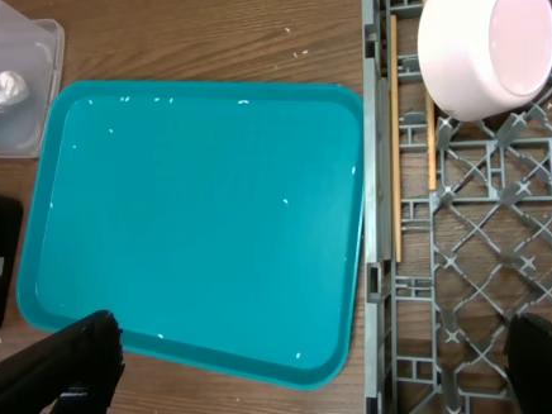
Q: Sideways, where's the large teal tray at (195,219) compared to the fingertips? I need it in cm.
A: Relative to the jaws, the side-to-side position of the large teal tray at (195,219) is 13.4 centimeters to the left.
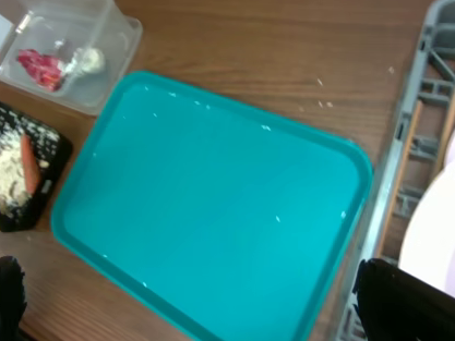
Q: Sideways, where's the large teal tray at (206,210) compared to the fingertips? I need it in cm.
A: Relative to the jaws, the side-to-side position of the large teal tray at (206,210) is 2.1 centimeters to the right.
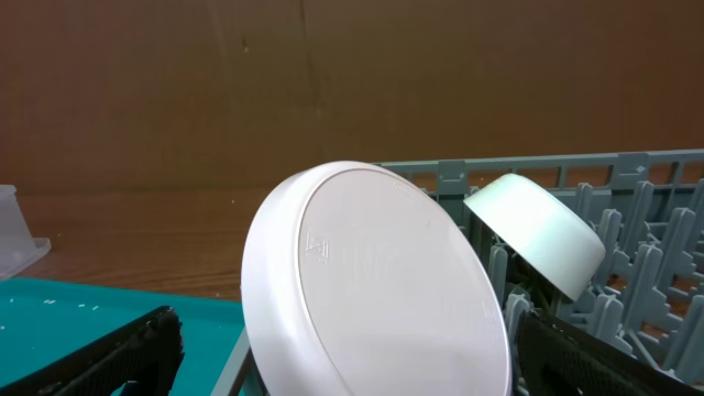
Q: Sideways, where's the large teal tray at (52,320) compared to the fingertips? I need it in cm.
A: Relative to the jaws, the side-to-side position of the large teal tray at (52,320) is 31.9 centimeters to the left.
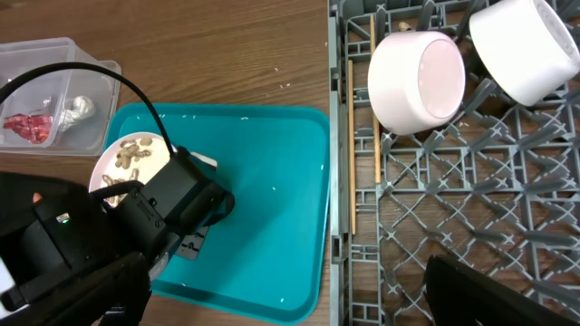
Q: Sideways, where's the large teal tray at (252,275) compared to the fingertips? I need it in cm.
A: Relative to the jaws, the side-to-side position of the large teal tray at (252,275) is 5.2 centimeters to the left.
